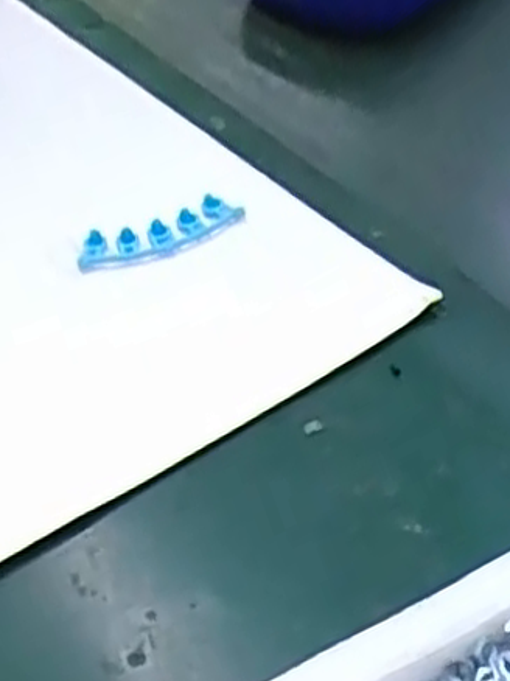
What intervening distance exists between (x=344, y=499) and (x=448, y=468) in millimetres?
52

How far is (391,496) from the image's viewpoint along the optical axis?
457 mm

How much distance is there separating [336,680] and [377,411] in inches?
6.76

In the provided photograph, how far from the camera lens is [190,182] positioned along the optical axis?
0.77 m

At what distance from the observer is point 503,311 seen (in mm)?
526

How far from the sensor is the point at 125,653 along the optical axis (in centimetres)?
40.9

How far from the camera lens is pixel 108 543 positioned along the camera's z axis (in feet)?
1.47

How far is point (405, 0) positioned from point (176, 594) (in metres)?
0.52

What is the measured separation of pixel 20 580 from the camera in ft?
1.44

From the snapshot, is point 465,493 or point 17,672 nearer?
point 17,672

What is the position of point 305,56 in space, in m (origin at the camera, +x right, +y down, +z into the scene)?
(0.036, -0.202, 0.796)

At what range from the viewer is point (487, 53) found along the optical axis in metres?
0.78

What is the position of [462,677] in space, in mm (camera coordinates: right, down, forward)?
(72, 117, 356)

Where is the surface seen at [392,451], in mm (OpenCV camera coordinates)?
(62, 50, 474)

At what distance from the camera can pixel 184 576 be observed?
43.0cm

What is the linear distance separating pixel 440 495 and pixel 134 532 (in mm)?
135

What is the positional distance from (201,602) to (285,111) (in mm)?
415

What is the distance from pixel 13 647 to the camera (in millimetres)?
416

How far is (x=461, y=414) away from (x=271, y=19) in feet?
1.30

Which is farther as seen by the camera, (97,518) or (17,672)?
(97,518)
